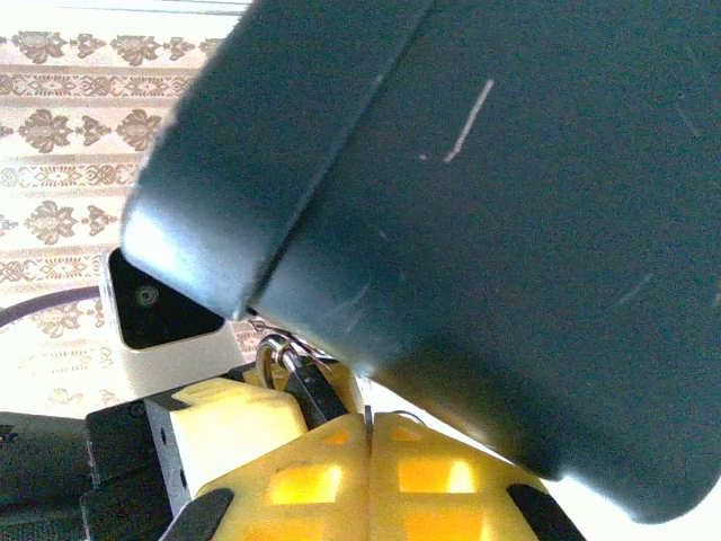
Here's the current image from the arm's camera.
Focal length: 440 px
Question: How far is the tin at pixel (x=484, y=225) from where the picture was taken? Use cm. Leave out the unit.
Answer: 6

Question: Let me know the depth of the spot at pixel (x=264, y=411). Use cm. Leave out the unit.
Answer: 11

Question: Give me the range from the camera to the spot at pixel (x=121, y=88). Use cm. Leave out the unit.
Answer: 70

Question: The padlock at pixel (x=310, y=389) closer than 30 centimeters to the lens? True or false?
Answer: true

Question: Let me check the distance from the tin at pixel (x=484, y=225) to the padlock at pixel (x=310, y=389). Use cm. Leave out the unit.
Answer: 7

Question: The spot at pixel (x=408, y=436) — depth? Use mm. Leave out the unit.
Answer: 79

